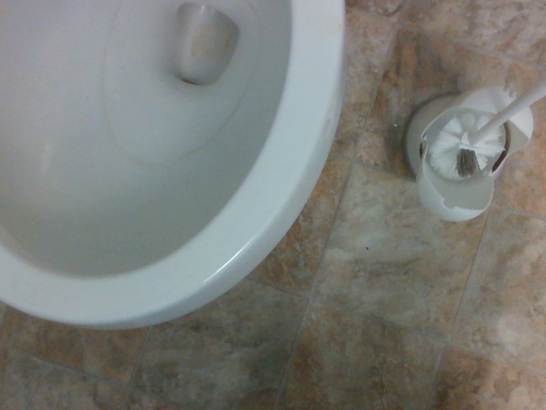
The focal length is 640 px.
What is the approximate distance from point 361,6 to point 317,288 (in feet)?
1.228

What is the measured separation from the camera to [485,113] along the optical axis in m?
0.758

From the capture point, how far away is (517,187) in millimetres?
844

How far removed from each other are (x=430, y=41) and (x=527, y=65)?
12.8 centimetres

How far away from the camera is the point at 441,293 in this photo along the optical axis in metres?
0.834

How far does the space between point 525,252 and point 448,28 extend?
0.308 m

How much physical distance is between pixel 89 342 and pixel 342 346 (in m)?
0.328

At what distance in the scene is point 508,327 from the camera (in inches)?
32.61

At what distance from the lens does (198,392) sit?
0.829 meters

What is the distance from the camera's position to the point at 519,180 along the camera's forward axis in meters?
0.844

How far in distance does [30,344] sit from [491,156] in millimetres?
624

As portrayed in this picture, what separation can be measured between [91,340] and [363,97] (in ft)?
1.568

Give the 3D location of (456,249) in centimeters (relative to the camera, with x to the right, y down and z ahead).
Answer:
(23.6, 5.8, 83.8)

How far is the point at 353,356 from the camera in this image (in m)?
0.829

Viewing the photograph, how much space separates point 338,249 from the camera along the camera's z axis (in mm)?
842

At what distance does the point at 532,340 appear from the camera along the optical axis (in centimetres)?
82.6

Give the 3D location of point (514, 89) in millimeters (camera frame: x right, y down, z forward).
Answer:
(313, -149, 855)

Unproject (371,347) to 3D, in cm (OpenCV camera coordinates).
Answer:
(12.7, 18.4, 83.0)
